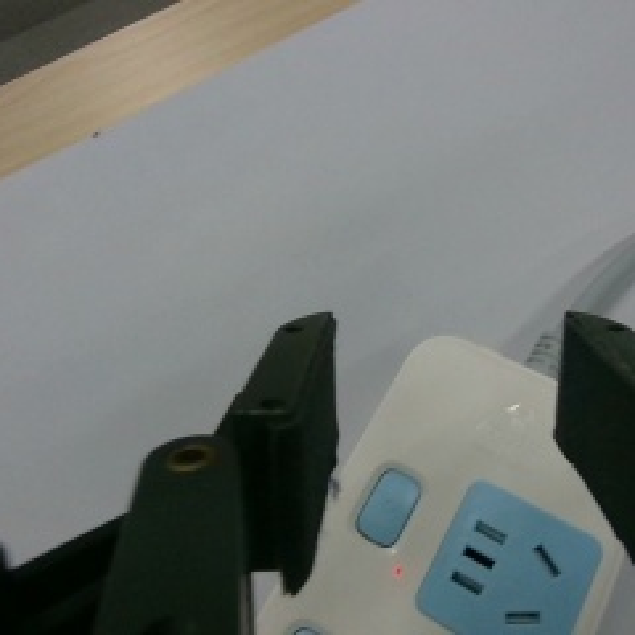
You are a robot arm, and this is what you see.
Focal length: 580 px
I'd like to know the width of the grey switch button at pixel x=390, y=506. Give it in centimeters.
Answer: 1.1cm.
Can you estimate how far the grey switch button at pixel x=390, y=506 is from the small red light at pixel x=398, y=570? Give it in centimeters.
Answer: 1.5cm.
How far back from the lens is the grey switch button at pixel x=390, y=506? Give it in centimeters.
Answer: 14.3cm.
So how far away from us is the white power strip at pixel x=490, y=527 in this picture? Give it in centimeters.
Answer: 14.0cm.
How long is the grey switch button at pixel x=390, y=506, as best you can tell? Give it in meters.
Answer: 0.018m.
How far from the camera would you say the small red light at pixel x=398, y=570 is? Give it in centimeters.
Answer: 13.7cm.
